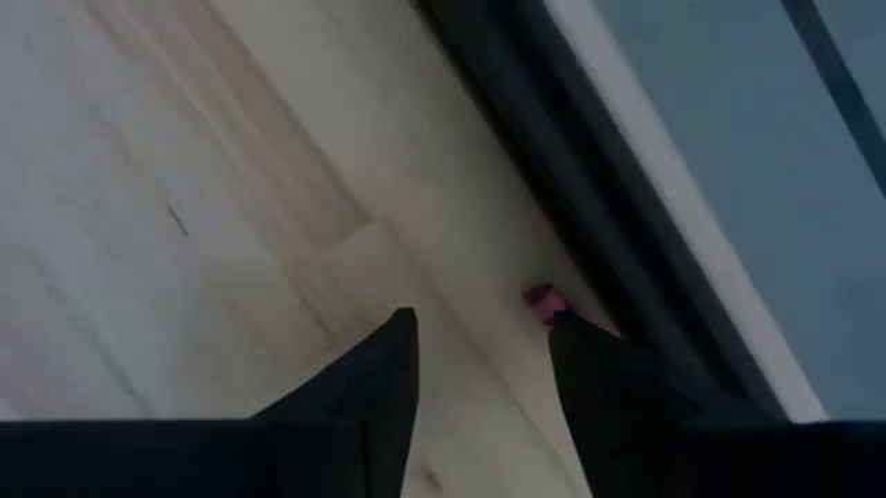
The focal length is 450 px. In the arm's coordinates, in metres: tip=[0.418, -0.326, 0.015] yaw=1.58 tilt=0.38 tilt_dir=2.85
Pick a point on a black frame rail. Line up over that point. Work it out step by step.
Black frame rail: pixel (582, 208)
Spot straight below the gripper: (481, 320)
Error right in the picture ~ 0.021 m
Error up in the picture ~ 0.029 m
Picture right, in the arm's axes = (cos(yaw), sin(yaw)) = (cos(1.58), sin(1.58)) = (-0.009, 1.000)
Picture up, in the arm's axes = (-sin(yaw), cos(yaw)) = (-1.000, -0.009)
Move = error right * picture right + error up * picture up = 0.021 * (-0.009, 1.000) + 0.029 * (-1.000, -0.009) = (-0.029, 0.021) m
Target = tip + move = (0.418, -0.326) + (-0.029, 0.021) = (0.389, -0.305) m
Distance to move = sqrt((-0.029)**2 + 0.021**2) = 0.036 m
Lined up already (within 0.02 m)? 0.036 >= 0.02, so no
